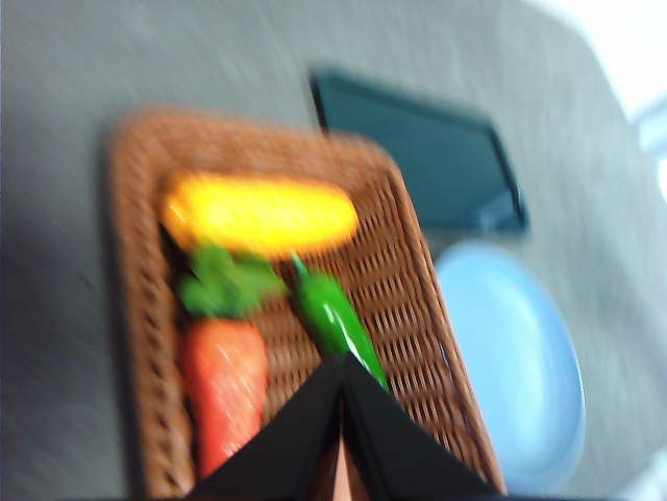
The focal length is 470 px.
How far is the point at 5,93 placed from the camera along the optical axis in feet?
0.894

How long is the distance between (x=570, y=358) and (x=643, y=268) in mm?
333

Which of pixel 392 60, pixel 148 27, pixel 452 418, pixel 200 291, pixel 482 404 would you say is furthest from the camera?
pixel 392 60

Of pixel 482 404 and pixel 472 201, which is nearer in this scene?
pixel 482 404

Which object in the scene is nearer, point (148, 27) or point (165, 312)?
point (165, 312)

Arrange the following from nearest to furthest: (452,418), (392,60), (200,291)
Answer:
(200,291)
(452,418)
(392,60)

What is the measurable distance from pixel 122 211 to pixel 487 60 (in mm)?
597

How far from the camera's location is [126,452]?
0.237 m

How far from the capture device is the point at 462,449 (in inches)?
11.78

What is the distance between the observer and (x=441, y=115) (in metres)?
0.533

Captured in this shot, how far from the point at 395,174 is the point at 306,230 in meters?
0.089

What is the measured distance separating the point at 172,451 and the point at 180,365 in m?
0.052

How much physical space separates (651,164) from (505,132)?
498 mm

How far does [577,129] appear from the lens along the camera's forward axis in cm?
77.0

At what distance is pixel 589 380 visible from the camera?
1.665ft

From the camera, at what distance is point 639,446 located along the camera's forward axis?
0.516 metres

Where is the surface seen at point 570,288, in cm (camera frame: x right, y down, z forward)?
(26.2, 4.5, 55.8)

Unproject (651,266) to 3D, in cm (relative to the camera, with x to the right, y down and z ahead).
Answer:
(46.6, 2.6, 72.7)

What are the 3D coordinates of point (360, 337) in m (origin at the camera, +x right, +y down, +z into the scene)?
(0.008, 0.054, 0.293)

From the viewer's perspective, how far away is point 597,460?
0.462 meters

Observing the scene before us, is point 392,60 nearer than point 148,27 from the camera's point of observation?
No

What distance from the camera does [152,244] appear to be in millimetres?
218

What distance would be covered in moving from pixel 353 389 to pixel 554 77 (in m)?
0.844
